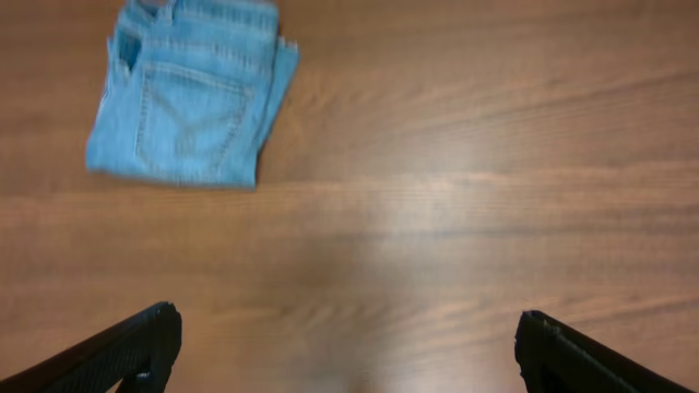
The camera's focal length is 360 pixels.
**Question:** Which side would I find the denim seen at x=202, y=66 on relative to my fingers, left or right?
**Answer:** left

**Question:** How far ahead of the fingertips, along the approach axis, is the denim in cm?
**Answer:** 39.6 centimeters

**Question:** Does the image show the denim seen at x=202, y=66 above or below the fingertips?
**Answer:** above

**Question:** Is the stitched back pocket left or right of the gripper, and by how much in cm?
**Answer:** left 19.5 centimeters

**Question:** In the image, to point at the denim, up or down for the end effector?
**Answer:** up

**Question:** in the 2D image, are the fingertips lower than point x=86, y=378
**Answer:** no

